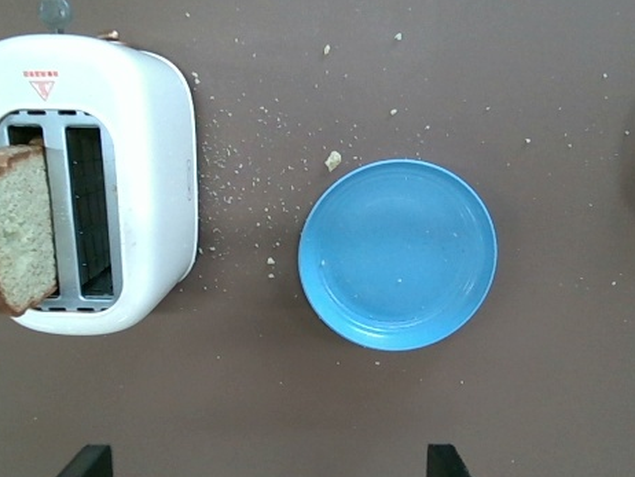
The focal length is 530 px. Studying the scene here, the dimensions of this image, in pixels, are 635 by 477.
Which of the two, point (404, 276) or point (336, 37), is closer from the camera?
point (336, 37)

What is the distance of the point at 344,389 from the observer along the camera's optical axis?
0.590 m

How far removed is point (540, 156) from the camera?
21.03 inches

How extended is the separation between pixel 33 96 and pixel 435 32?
352 mm

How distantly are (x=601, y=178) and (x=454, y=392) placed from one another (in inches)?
10.72

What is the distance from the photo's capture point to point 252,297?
0.565 metres

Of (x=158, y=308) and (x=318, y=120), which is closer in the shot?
(x=318, y=120)

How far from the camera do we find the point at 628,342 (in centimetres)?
57.9

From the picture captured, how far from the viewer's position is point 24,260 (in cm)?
35.2

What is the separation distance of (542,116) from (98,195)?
416 mm

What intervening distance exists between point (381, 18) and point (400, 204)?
176 millimetres

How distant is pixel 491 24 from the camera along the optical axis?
19.95 inches

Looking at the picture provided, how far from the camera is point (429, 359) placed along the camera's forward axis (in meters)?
0.583

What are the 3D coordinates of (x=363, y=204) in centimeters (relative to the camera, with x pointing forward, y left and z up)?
(53.4, -4.6, 3.4)

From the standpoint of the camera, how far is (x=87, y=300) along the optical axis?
40.1 centimetres

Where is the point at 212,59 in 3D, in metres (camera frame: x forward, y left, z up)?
(0.512, 0.101, 0.171)

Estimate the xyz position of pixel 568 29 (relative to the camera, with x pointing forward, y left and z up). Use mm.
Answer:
(508, -235, 196)

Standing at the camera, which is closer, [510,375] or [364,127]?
[364,127]

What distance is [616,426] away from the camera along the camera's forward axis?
1.976 ft

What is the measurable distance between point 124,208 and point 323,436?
36.4 centimetres

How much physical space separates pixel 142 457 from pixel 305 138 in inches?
16.21
